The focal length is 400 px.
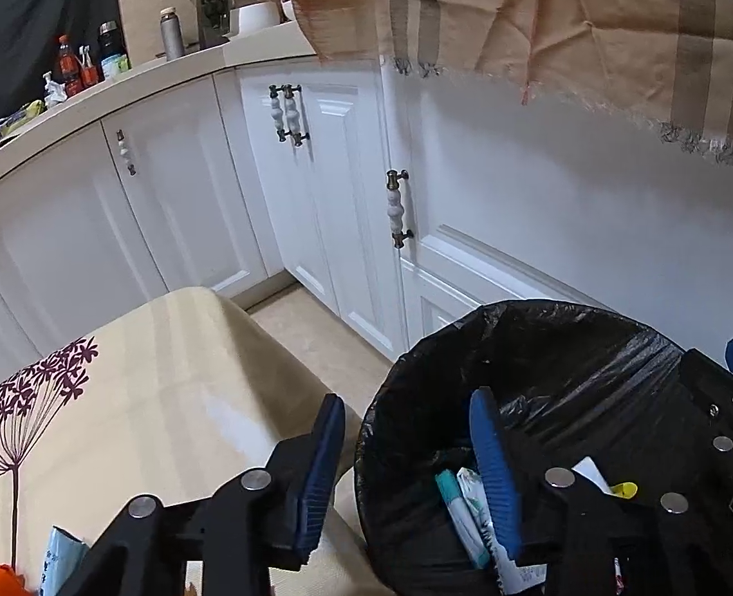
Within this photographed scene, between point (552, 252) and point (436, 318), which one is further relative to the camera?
point (436, 318)

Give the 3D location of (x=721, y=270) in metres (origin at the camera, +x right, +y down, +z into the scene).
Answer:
(0.280, -0.024, 0.218)

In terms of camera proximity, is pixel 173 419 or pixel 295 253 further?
pixel 295 253

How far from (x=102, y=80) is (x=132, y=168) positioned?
0.678 m

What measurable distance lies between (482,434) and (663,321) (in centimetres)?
30.4

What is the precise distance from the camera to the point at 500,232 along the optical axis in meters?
0.420

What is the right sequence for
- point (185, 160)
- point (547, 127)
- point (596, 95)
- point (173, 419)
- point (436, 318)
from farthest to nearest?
point (185, 160) → point (436, 318) → point (547, 127) → point (596, 95) → point (173, 419)

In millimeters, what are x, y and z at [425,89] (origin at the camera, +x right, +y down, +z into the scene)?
(62, -237, 400)

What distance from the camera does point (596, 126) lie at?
26.3cm

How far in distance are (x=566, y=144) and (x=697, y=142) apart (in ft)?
0.467

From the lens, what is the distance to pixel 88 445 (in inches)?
6.57

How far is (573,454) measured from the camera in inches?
10.98

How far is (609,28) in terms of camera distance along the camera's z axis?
170mm

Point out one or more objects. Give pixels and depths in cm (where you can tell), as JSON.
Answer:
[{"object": "pale blue wrapper", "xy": [57, 566]}, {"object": "black liner", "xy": [562, 363], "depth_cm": 30.5}, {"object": "table", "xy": [157, 389], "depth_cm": 19.2}, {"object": "teal-white packet", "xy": [463, 512], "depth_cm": 26.4}]

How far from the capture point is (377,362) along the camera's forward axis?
94.2cm

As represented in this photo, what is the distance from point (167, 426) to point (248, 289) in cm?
104.8

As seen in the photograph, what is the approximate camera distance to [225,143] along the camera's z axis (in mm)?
908

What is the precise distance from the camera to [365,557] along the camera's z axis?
143 mm
